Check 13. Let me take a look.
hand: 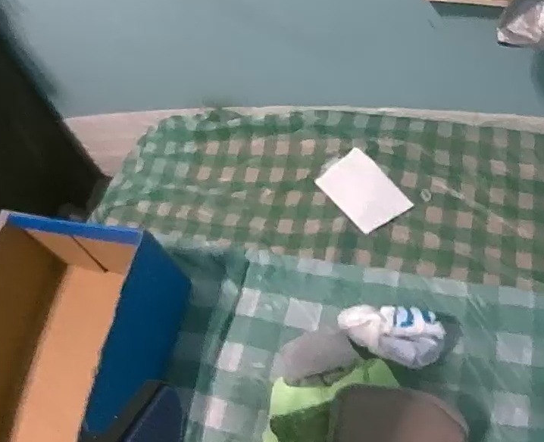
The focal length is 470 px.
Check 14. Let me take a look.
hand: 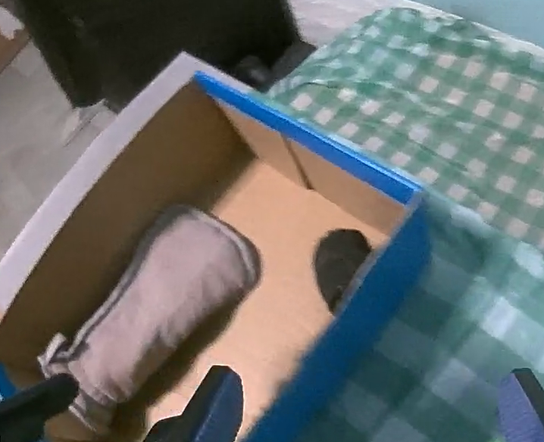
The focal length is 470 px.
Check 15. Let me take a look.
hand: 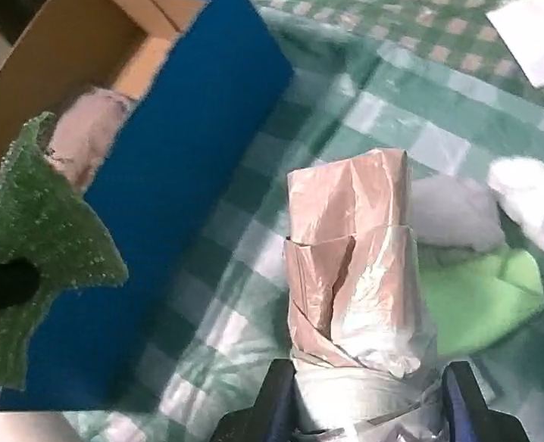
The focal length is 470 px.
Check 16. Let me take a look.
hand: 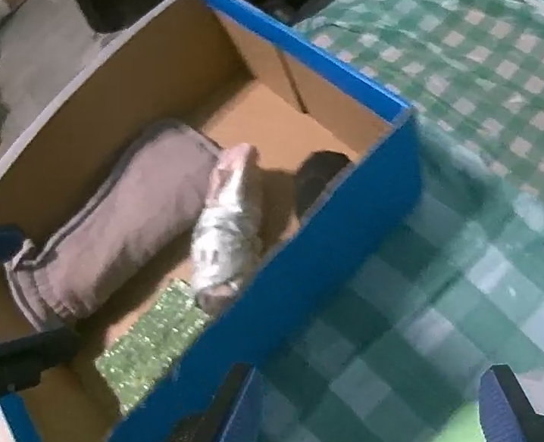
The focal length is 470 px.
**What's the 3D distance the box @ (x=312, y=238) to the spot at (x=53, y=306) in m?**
Roughly 0.228 meters.

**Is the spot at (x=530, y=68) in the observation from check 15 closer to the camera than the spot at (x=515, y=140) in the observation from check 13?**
Yes.

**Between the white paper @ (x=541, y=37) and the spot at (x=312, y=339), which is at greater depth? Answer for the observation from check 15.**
The white paper @ (x=541, y=37).

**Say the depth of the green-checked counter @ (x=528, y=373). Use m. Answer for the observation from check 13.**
Roughly 0.362 meters.

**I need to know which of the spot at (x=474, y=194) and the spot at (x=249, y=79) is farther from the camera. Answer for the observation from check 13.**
The spot at (x=249, y=79).

